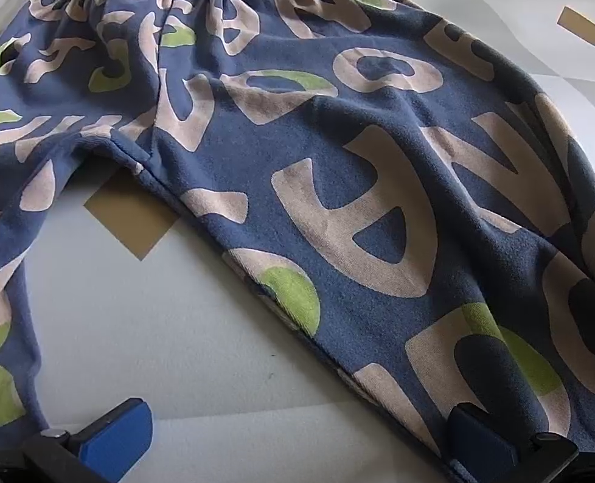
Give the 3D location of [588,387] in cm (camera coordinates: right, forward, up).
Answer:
(11.5, 14.5, -5.4)

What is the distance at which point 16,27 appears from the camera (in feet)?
1.008

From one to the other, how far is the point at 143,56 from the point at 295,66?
0.291ft

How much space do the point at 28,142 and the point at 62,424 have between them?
0.125 meters

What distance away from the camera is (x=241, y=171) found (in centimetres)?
19.0

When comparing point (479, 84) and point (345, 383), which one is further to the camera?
point (479, 84)

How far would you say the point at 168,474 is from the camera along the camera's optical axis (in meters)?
0.136

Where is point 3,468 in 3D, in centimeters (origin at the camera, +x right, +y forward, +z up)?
(-5.8, 6.7, -4.2)

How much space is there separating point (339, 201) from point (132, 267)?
87mm

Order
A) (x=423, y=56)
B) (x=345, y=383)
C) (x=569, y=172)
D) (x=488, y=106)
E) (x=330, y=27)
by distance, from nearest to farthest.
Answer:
(x=345, y=383) < (x=569, y=172) < (x=488, y=106) < (x=423, y=56) < (x=330, y=27)

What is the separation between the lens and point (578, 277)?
161 millimetres

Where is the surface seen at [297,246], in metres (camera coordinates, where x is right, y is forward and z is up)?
(0.000, 0.174, -0.002)

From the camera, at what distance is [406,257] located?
0.172m

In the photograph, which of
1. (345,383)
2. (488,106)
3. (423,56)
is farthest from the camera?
(423,56)

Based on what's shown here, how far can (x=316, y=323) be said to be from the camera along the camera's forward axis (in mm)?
159

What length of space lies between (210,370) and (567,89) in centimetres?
27.0

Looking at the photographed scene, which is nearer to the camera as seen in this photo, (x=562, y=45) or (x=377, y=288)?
(x=377, y=288)

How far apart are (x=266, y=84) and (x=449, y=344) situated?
6.33 inches

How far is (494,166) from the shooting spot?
7.66 inches

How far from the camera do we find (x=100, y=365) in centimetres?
15.4

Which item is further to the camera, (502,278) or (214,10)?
(214,10)

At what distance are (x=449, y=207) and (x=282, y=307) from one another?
0.257ft

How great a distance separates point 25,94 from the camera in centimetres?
26.3
